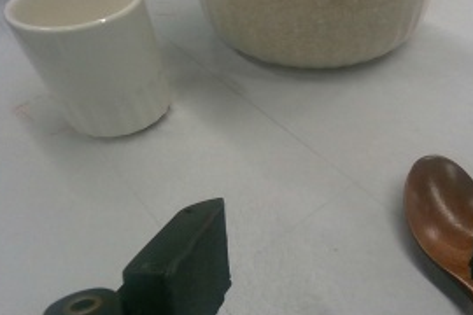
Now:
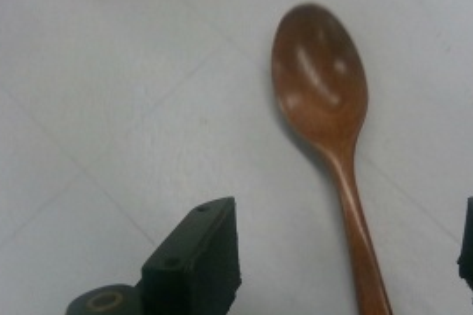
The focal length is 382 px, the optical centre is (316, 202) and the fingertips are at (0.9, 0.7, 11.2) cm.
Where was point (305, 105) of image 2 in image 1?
[443, 239]
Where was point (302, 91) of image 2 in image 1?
[438, 226]
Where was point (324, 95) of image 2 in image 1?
[462, 230]
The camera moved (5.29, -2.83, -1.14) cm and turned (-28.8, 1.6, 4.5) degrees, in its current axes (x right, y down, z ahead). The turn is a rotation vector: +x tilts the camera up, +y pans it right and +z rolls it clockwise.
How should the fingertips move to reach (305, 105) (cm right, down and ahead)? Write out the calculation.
Same point in image 1: (443, 239)
Lens distortion: small
Corrected for the turn = (443, 239) rotated by (28.8, -1.6, -4.5) degrees = (437, 27)
Parallax in x = 437 - 305 = 132 px
Pixels from centre = 437 - 316 = 121 px
Depth = (focal length * move right - pixels from centre * move ahead) / parallax = (382 * 5.29 - 121 * (-1.14)) / 132 = (2020.78 - (-137.94)) / 132 = 2158.72 / 132 = 16.4 cm
Right of the camera = (x - centre x) * depth / focal length = (305 - 316) * 16.4 / 382 = -0.5 cm
Down from the camera = (y - centre y) * depth / focal length = (105 - 202) * 16.4 / 382 = -4.2 cm
Offset = (right, down, depth) - fingertips = (-0.5, -4.2, 16.4) - (0.9, 0.7, 11.2) = (-1.4, -4.9, 5.2) cm
Between the fingers? no
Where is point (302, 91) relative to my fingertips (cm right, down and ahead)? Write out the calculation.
Same point in image 1: (438, 226)
Lens distortion: small
Corrected for the turn = (438, 226) rotated by (28.8, -1.6, -4.5) degrees = (432, 12)
Parallax in x = 432 - 302 = 130 px
Pixels from centre = 432 - 316 = 116 px
Depth = (focal length * move right - pixels from centre * move ahead) / parallax = (382 * 5.29 - 116 * (-1.14)) / 130 = (2020.78 - (-132.24)) / 130 = 2153.02 / 130 = 16.6 cm
Right of the camera = (x - centre x) * depth / focal length = (302 - 316) * 16.6 / 382 = -0.6 cm
Down from the camera = (y - centre y) * depth / focal length = (91 - 202) * 16.6 / 382 = -4.8 cm
Offset = (right, down, depth) - fingertips = (-0.6, -4.8, 16.6) - (0.9, 0.7, 11.2) = (-1.5, -5.5, 5.4) cm
Between the fingers? no
